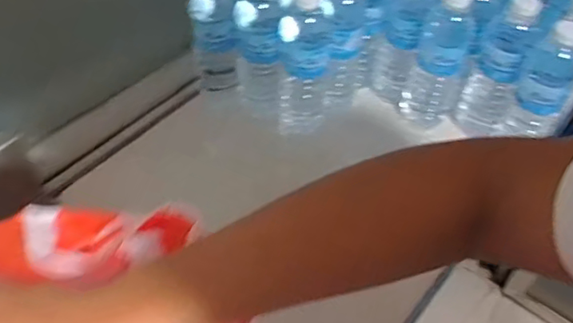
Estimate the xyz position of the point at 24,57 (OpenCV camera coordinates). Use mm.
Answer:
(-371, -147, 835)

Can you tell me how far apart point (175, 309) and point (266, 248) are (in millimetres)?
56

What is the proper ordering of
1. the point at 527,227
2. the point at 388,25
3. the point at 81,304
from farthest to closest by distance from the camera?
the point at 388,25 → the point at 527,227 → the point at 81,304

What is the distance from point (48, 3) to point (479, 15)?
59.4 centimetres

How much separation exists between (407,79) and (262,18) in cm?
21.8

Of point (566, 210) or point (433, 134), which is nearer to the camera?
point (566, 210)

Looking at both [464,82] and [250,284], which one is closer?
[250,284]

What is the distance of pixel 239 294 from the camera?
1.015 ft

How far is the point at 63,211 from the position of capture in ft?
1.16

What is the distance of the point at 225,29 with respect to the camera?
73.6 cm

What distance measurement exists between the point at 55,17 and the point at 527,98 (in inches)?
25.51

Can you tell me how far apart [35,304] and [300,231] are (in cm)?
13.6

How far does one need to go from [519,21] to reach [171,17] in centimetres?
46.6

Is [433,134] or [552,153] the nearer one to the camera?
[552,153]

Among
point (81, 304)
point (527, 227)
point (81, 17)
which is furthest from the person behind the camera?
point (81, 17)

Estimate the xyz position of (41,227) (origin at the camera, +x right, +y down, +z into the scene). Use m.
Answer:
(-0.139, 0.037, 0.337)

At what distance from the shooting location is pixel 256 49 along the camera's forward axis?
2.430ft

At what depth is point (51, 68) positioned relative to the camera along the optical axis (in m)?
0.85

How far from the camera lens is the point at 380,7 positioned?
771 millimetres

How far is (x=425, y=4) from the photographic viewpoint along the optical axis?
77.1cm

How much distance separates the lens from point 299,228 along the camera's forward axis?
322 millimetres

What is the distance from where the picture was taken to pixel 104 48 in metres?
0.87

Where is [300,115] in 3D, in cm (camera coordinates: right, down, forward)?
(1.9, -6.3, 81.0)
